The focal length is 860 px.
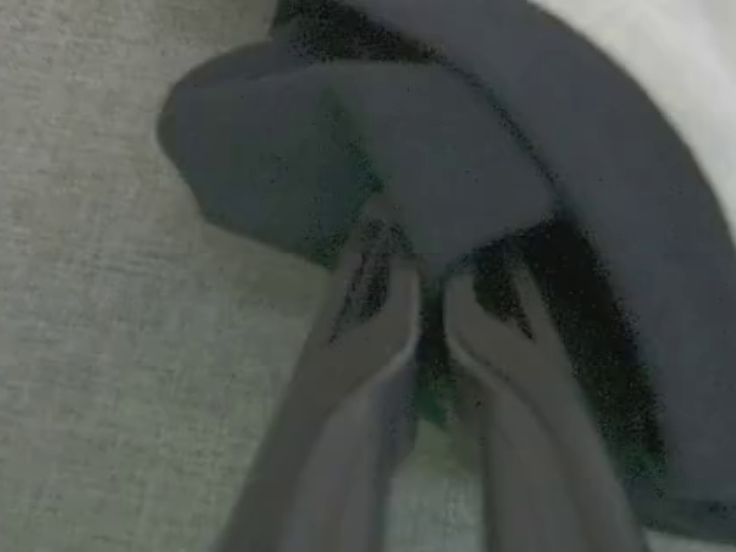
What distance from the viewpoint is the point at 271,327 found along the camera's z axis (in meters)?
0.154

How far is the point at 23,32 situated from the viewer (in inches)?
6.68

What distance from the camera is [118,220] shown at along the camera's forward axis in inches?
6.21

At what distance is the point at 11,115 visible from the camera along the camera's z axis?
163 mm

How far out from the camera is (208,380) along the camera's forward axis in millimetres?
150

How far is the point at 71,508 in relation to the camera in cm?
14.3

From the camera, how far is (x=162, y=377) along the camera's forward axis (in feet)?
0.493

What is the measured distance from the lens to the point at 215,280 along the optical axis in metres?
0.156

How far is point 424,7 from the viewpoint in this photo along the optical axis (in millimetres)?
119
